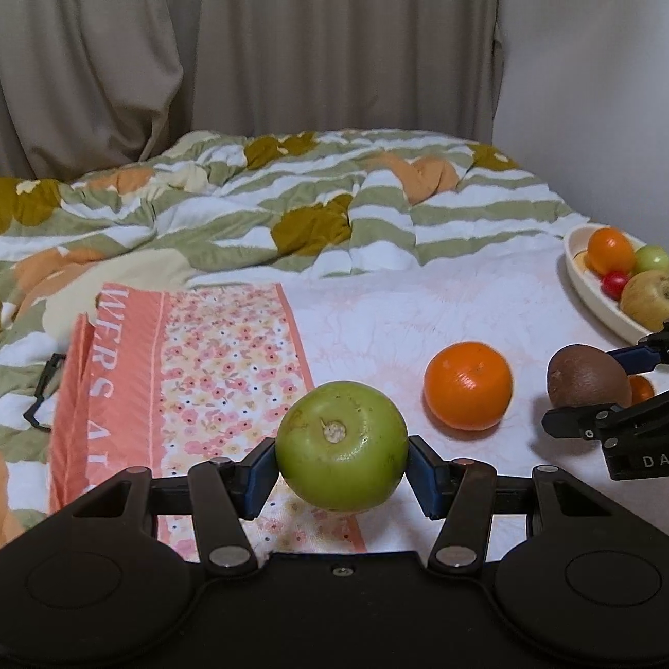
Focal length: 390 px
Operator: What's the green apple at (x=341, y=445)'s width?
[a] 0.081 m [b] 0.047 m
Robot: b
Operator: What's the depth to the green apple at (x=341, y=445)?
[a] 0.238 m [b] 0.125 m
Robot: b
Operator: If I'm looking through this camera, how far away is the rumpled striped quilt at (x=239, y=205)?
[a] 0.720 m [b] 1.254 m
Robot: a
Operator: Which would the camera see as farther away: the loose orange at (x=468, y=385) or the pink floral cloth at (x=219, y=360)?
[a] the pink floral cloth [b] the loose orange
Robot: a
